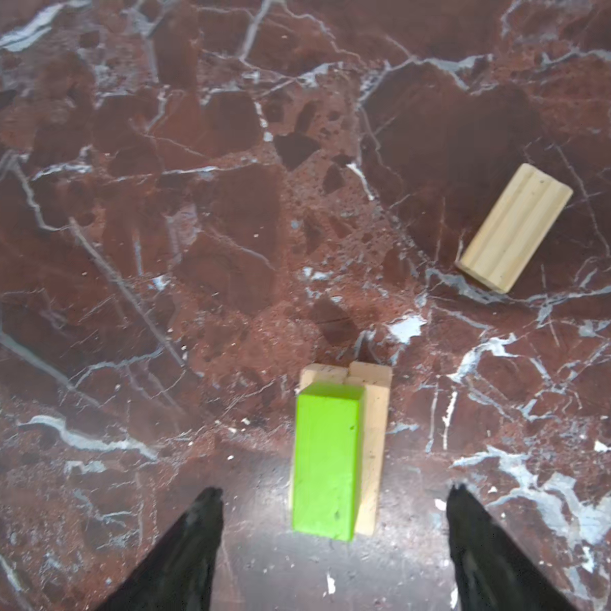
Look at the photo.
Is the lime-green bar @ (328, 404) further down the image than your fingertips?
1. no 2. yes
1.

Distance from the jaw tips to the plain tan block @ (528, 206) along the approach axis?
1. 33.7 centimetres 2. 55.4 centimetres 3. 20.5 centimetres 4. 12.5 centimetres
4.

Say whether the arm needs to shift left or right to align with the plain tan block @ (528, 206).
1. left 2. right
2.

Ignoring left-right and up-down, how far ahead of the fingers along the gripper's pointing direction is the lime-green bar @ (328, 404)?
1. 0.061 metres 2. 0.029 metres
1.

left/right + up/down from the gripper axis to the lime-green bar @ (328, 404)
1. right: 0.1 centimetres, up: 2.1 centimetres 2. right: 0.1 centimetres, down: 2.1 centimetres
2.

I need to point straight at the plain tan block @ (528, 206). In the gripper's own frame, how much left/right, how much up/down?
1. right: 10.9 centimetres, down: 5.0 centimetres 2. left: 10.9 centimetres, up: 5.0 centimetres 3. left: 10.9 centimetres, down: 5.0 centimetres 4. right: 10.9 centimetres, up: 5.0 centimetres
4.

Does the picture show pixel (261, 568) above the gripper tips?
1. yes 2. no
2.

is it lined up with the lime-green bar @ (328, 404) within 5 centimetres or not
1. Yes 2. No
1.

